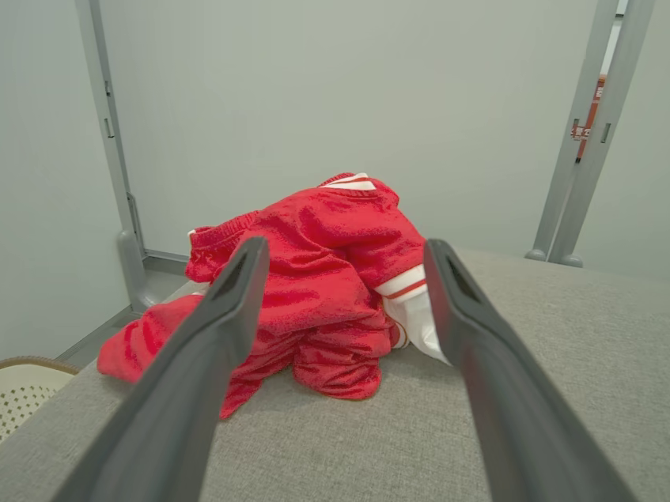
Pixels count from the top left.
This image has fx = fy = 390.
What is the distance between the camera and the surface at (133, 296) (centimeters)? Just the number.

81.8

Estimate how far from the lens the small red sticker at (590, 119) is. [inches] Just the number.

26.1

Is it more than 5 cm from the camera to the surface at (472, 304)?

Yes.

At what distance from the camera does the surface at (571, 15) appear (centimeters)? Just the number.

60.2

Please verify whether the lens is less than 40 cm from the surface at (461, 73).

No.

